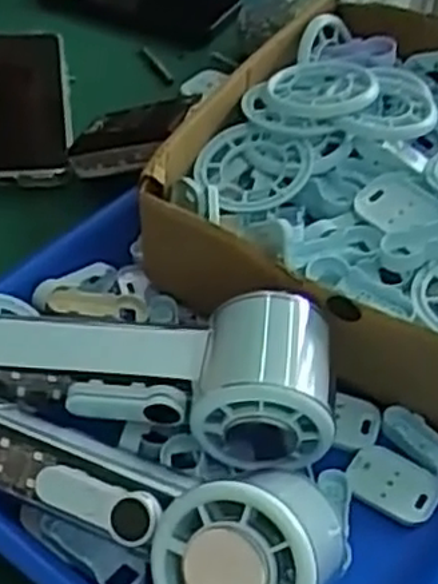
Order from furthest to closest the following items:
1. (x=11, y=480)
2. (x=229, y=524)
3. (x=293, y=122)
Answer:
1. (x=293, y=122)
2. (x=11, y=480)
3. (x=229, y=524)

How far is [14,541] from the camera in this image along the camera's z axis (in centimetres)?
31.8

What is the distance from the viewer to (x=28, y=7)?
2.174ft

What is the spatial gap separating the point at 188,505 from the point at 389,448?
5.12 inches

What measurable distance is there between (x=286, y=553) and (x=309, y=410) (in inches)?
2.74

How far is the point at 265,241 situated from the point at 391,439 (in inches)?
4.17

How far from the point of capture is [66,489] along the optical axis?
31.4cm

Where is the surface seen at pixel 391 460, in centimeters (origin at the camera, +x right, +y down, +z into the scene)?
(7.7, 7.5, 38.1)

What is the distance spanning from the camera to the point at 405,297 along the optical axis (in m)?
0.366

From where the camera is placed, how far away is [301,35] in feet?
1.527

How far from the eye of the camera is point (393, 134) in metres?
0.416

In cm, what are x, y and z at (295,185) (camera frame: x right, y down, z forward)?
(3.6, -5.0, 41.9)

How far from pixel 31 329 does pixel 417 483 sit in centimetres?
18.3

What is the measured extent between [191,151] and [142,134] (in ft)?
0.234

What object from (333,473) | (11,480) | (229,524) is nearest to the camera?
(229,524)

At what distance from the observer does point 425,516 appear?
36.5 centimetres

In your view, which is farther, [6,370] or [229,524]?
[6,370]

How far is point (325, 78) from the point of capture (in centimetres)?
45.7

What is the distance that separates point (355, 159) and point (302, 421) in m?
0.148

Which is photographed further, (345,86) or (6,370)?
(345,86)

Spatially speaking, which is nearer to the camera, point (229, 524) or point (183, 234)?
point (229, 524)

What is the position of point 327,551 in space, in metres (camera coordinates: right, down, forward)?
(0.043, 0.102, 0.333)

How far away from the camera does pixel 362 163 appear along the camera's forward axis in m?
0.425
